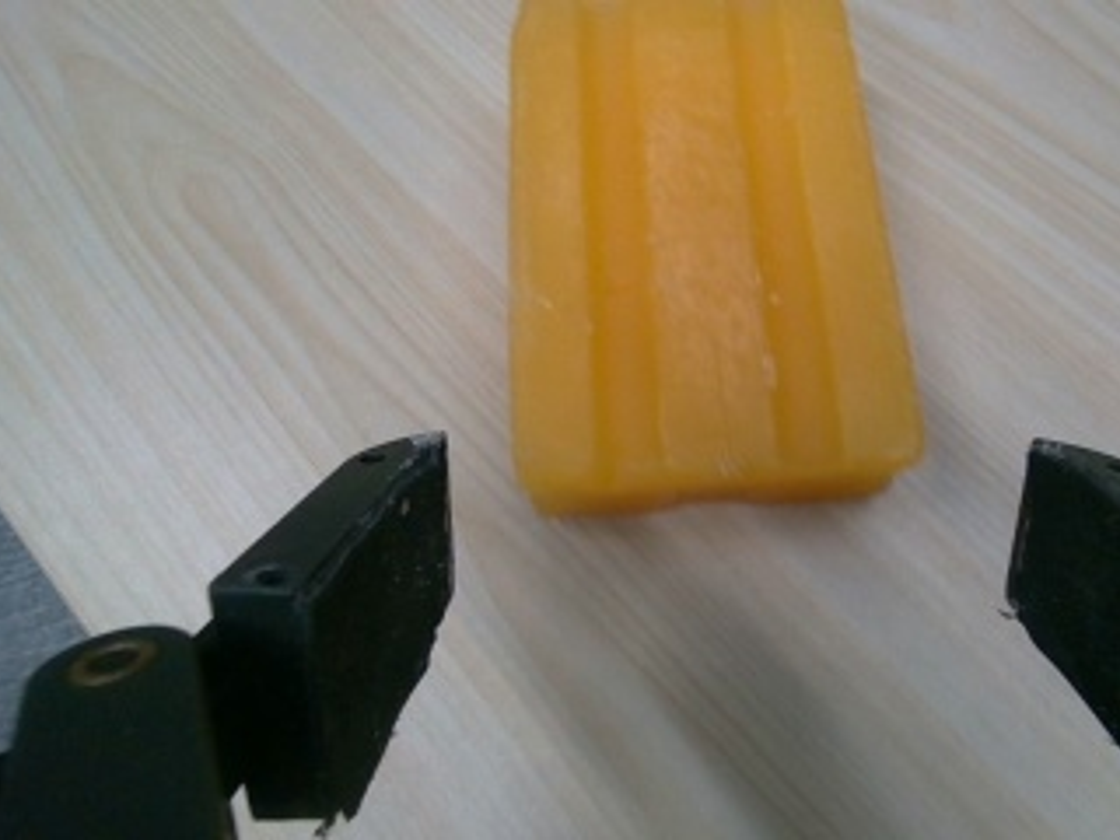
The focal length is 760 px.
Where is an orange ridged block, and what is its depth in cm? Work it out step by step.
Location: (712, 351)
Edges: (512, 257), (890, 257)
Span in the image = 890 − 512 = 378 px
Actual span ≈ 7.0 cm
Depth = focal length × actual span / span in the image = 760 × 7.0 / 378 = 14.1 cm
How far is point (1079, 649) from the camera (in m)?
0.084
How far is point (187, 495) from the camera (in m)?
0.158
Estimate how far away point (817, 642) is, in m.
0.148
